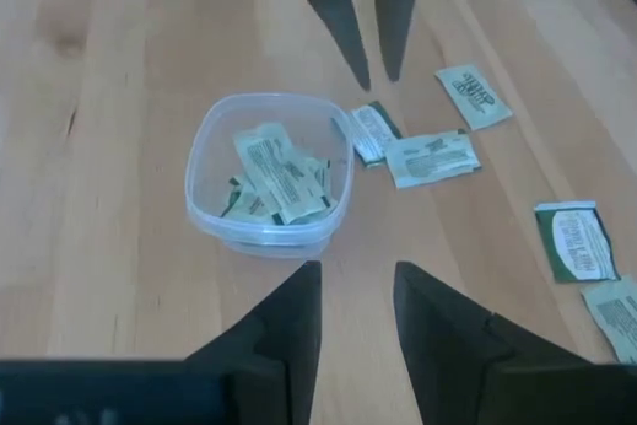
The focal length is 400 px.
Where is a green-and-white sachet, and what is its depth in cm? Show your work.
Pixel: (575, 238)
Opposite edges: (565, 202), (586, 281)
Size in pixels = √((586 - 565)² + (281 - 202)²) = 82 px
Physical size ≈ 5.2 cm
Distance = focal length × physical size / size in pixels = 400 × 5.2 / 82 = 25.4 cm
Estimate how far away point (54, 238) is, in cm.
24.4
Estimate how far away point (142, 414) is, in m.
0.034
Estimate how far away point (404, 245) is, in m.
0.241
